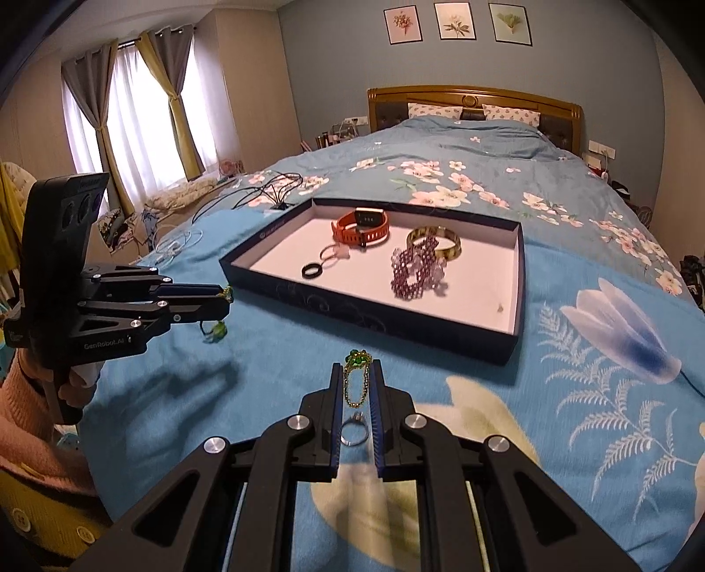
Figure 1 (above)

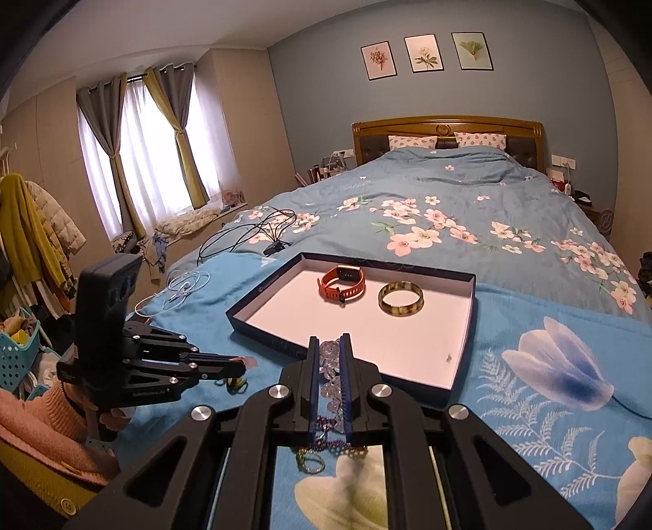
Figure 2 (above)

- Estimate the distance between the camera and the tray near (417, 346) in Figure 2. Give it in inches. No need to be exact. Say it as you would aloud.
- Ten inches.
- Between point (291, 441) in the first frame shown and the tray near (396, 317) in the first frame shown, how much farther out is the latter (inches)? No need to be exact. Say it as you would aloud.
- Five inches.
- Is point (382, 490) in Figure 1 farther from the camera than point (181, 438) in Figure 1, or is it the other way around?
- Point (181, 438) in Figure 1.
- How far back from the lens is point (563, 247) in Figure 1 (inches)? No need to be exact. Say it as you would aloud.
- Sixteen inches.
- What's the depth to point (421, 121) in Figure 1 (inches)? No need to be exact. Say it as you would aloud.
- Sixty-two inches.
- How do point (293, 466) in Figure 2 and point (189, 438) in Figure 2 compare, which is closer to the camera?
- Point (189, 438) in Figure 2.
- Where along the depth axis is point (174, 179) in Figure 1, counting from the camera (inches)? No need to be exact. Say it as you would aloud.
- Seventy-six inches.
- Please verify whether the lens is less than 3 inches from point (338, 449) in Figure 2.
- No.
